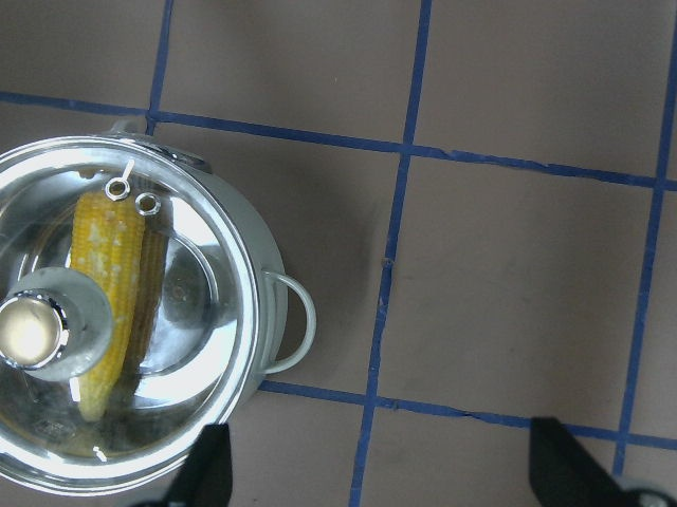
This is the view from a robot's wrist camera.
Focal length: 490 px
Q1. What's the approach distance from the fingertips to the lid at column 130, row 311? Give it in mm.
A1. Roughly 230 millimetres.

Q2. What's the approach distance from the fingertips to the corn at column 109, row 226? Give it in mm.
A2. Roughly 221 millimetres.

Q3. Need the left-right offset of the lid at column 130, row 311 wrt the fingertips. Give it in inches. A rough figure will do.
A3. Left by 7 inches.

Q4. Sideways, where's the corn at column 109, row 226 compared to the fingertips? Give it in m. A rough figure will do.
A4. Left by 0.19 metres.

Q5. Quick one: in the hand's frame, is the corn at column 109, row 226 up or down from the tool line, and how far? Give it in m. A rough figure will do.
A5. Up by 0.05 metres.

